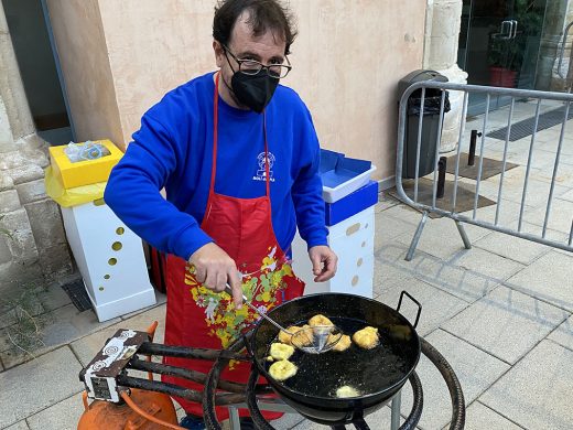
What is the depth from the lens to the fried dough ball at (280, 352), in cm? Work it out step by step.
Edge pixels: (269, 351), (294, 351)
Physical size across the view ≈ 8.0 cm
Size in pixels = 294 - 269 = 25 px
Focal length ≈ 490 px
Depth = focal length · physical size / size in pixels = 490 · 8.0 / 25 = 156.8 cm
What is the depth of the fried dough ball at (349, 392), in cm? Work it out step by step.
Edge pixels: (335, 392), (360, 392)
Physical size across the view ≈ 7.0 cm
Size in pixels = 360 - 335 = 25 px
Depth = focal length · physical size / size in pixels = 490 · 7.0 / 25 = 137.2 cm
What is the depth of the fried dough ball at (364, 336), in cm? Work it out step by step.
Edge pixels: (352, 337), (379, 337)
Physical size across the view ≈ 8.6 cm
Size in pixels = 379 - 352 = 27 px
Depth = focal length · physical size / size in pixels = 490 · 8.6 / 27 = 156.1 cm
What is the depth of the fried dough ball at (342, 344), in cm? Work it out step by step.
Edge pixels: (348, 335), (336, 351)
Physical size across the view ≈ 6.3 cm
Size in pixels = √((348 - 336)² + (351 - 335)²) = 20 px
Depth = focal length · physical size / size in pixels = 490 · 6.3 / 20 = 154.3 cm
